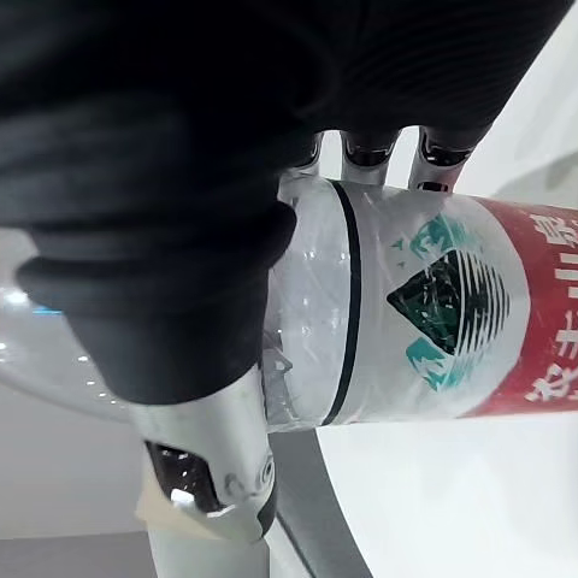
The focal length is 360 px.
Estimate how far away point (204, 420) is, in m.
0.06
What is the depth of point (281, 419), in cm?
8.6
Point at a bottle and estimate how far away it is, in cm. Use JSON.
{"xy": [577, 288], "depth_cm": 9.3}
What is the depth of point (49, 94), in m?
0.04
